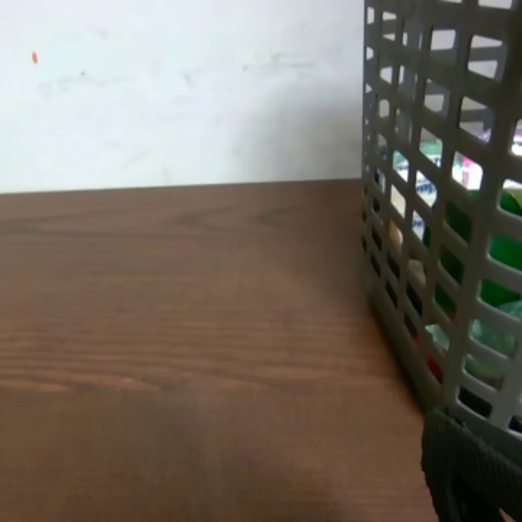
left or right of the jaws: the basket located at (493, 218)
right
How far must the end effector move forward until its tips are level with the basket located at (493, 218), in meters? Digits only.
0.102
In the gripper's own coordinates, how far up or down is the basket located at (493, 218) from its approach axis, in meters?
0.007 up
